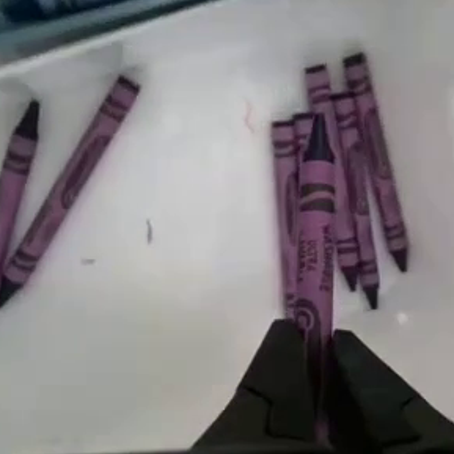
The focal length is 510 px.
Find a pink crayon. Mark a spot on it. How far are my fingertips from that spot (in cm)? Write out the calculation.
Where the fingertips would meet: at (315, 353), depth ≈ 10.9 cm
Pink crayon: at (358, 71), depth ≈ 19.3 cm
Ahead = object depth - fingertip depth = 19.3 - 10.9 = 8.4 cm
Right of the fingertips ≈ 2.5 cm
Down from the fingertips ≈ -9.3 cm
Total distance = √(ahead² + right² + down²) = √(8.4² + 2.5² + (-9.3)²) = 12.8 cm
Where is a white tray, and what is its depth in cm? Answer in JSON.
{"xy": [102, 374], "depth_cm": 19.8}
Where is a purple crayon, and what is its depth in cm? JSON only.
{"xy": [121, 99], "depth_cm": 17.4}
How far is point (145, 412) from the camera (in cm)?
20.6
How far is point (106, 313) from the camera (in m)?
0.192
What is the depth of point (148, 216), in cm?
18.8
